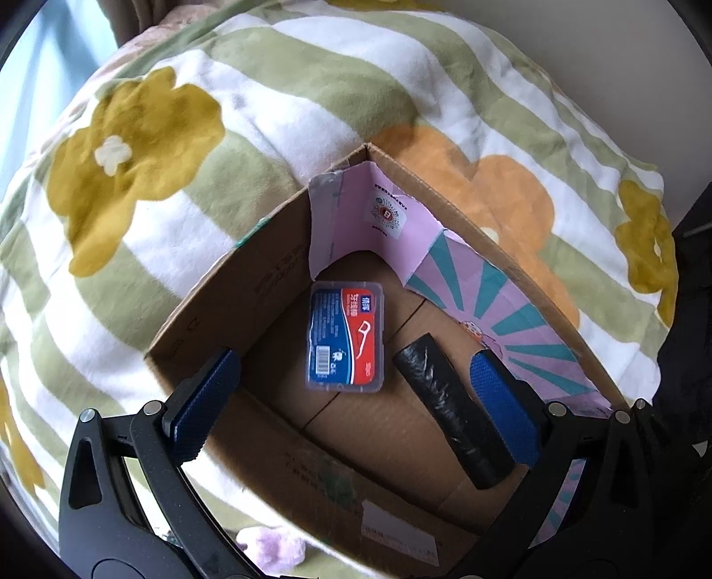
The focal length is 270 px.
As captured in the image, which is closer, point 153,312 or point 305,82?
point 153,312

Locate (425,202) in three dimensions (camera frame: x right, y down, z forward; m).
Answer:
(0.038, -0.039, 0.144)

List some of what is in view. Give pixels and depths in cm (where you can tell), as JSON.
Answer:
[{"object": "clear dental floss case", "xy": [346, 336]}, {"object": "open cardboard box", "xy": [232, 285], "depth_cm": 13.6}, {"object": "striped flower-print blanket", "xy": [177, 133], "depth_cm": 20.7}]

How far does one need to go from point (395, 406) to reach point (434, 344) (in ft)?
0.191

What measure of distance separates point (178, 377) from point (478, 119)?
0.359 meters

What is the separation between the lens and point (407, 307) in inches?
8.55

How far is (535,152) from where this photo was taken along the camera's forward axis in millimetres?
255

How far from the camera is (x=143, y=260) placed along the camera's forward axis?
170 millimetres

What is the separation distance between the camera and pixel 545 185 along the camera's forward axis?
0.823 feet

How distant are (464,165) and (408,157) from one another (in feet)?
0.196

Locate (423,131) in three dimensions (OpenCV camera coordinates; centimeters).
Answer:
(6.7, -14.1, 24.1)

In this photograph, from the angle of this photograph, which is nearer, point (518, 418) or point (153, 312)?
point (518, 418)

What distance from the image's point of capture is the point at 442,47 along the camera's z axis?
0.723ft

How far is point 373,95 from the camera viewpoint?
207 millimetres

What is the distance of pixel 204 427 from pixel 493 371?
0.354ft

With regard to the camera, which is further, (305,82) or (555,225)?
(555,225)

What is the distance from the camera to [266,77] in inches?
8.39

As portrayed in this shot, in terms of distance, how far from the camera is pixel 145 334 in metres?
0.178
